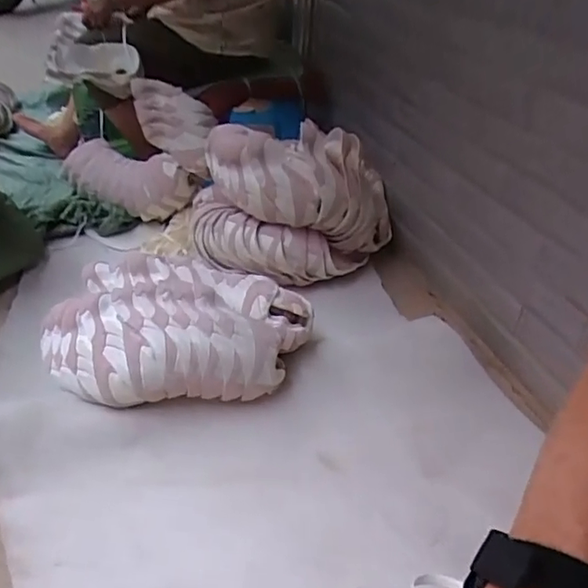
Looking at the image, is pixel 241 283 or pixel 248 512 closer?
pixel 248 512

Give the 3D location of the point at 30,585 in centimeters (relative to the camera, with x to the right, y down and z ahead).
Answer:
(-32.6, 35.9, 68.6)

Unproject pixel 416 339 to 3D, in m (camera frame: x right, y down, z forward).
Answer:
(0.235, 0.088, 1.063)

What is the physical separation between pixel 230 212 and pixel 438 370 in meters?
0.574

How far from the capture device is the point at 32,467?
824mm

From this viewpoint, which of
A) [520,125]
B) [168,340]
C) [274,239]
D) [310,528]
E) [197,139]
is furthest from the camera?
[197,139]

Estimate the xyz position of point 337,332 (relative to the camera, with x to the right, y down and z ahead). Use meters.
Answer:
(0.084, 0.075, 1.073)

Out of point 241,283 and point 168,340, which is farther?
point 241,283

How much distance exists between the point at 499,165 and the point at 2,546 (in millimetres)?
1004

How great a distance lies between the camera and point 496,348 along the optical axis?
3.258 ft

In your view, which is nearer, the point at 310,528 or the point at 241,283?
the point at 310,528

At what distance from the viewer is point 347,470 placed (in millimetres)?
836

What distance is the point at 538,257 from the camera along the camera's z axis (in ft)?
3.198

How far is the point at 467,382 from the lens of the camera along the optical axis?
0.977 m

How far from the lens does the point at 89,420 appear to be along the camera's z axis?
88.7 cm

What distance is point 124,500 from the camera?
78.5 cm

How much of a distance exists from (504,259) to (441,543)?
55.2 centimetres

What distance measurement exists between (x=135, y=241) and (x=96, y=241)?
110 millimetres

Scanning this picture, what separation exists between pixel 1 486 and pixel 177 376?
0.292m

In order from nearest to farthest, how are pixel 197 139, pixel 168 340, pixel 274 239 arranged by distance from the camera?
pixel 168 340 < pixel 274 239 < pixel 197 139

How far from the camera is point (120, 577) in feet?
2.218

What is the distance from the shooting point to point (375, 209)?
1250mm

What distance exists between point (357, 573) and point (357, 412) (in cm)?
27.8
